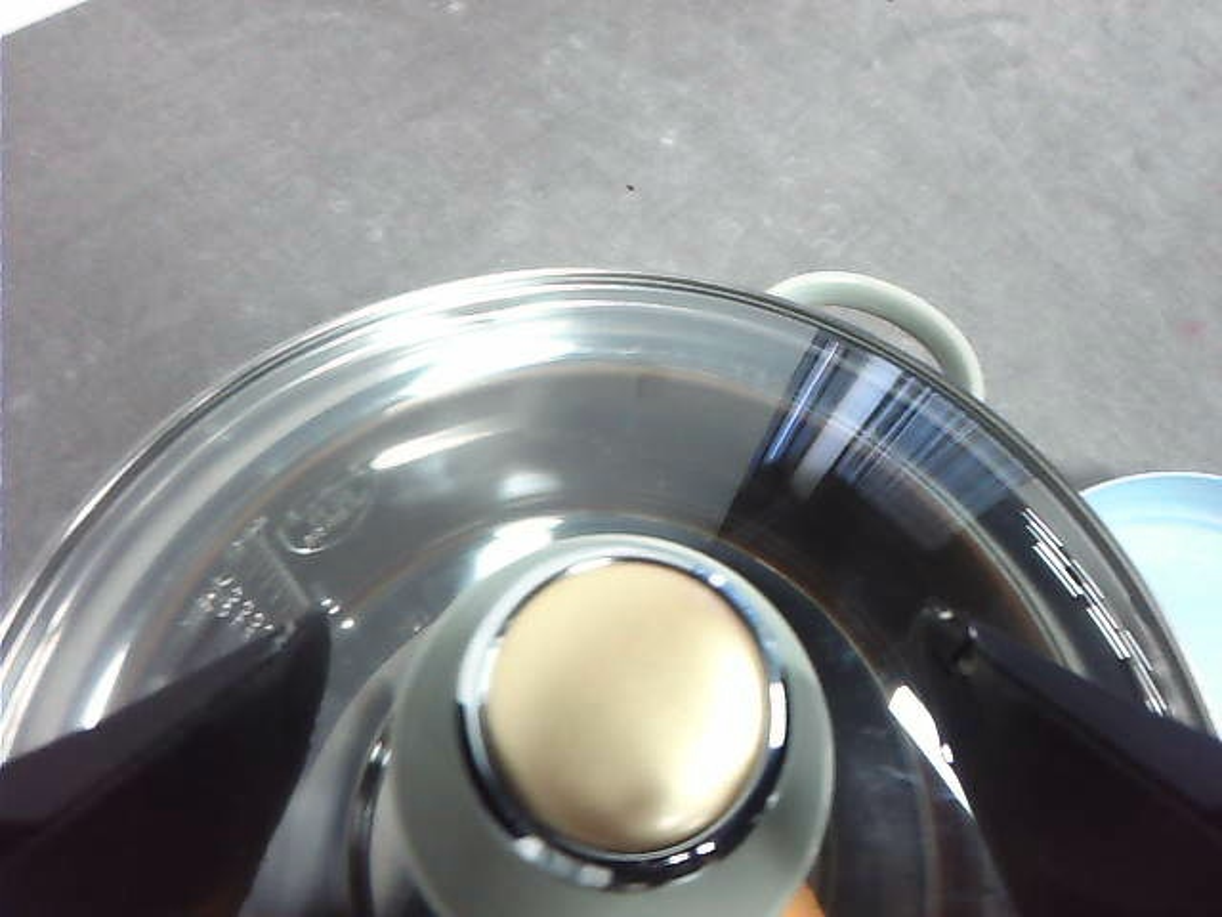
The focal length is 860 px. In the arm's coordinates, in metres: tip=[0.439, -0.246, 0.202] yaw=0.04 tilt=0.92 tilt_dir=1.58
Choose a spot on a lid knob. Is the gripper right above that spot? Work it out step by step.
Lid knob: at (625, 705)
Spot straight below the gripper: (624, 634)
Gap right in the image: about 0.000 m
Gap up in the image: about -0.013 m
Image right, in the arm's axes = (cos(yaw), sin(yaw)) = (cos(0.04), sin(0.04)) = (0.999, 0.040)
Image up, in the arm's axes = (-sin(yaw), cos(yaw)) = (-0.040, 0.999)
Move = gap right * image right + gap up * image up = 0.000 * (0.999, 0.040) + (-0.013) * (-0.040, 0.999) = (0.001, -0.013) m
Target = tip + move = (0.439, -0.246) + (0.001, -0.013) = (0.440, -0.259) m
Length of the move = sqrt(0.001^2 + (-0.013)^2) = 0.013 m
Lined up (within 0.02 m)? 0.013 < 0.02, so yes
